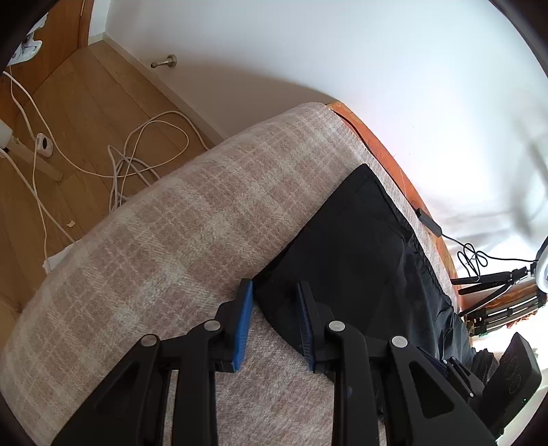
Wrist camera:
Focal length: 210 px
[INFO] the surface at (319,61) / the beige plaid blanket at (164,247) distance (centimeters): 40.4
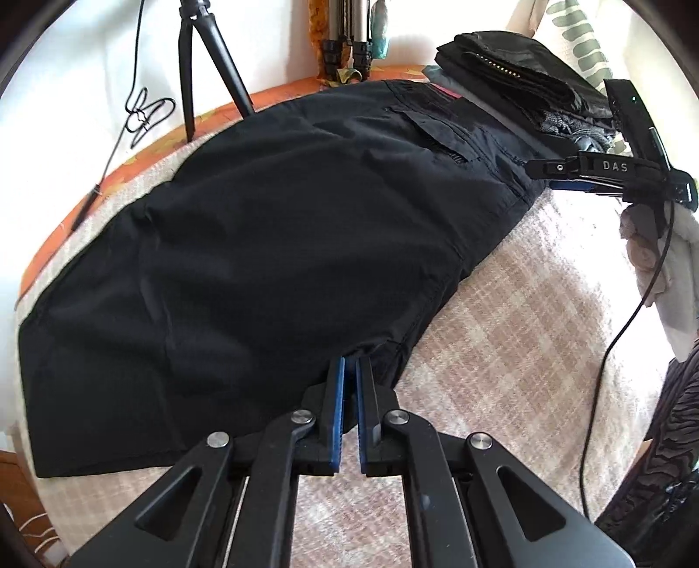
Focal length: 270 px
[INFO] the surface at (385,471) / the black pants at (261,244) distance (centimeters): 14.5
